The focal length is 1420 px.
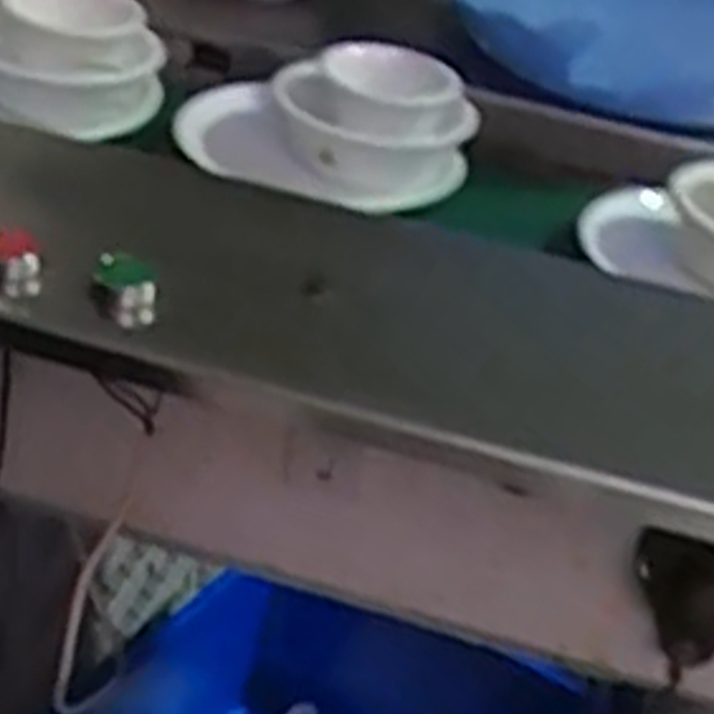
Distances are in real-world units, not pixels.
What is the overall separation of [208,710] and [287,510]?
0.827m

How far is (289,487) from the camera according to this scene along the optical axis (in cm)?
81.2

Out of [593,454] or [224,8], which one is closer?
[593,454]

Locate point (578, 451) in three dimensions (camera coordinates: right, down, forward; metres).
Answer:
(0.083, 0.036, 0.533)

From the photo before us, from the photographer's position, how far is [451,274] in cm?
67.0

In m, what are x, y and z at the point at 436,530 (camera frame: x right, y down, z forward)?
(0.045, 0.097, 0.797)

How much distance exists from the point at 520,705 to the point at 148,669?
404 mm

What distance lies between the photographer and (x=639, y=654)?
0.802m

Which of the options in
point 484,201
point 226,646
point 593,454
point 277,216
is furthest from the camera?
point 226,646

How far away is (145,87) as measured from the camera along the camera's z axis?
85.2 centimetres

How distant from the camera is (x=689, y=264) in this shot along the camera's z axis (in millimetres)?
767

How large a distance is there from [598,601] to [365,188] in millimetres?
261

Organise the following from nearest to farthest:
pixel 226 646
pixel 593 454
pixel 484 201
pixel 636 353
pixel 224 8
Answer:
pixel 593 454, pixel 636 353, pixel 484 201, pixel 224 8, pixel 226 646

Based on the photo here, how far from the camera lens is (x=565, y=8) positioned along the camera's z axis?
840 mm

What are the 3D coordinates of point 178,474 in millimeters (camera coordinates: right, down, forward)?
(-103, 68, 817)

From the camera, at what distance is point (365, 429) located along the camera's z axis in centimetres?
56.5

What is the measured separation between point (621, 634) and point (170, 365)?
0.354 m

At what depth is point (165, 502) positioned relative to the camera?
837 millimetres

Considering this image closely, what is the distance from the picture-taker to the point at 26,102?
0.811 m

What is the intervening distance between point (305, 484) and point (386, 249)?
18.2cm

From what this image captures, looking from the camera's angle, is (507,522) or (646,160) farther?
(646,160)

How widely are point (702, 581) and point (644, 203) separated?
0.709 feet

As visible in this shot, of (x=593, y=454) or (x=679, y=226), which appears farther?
(x=679, y=226)
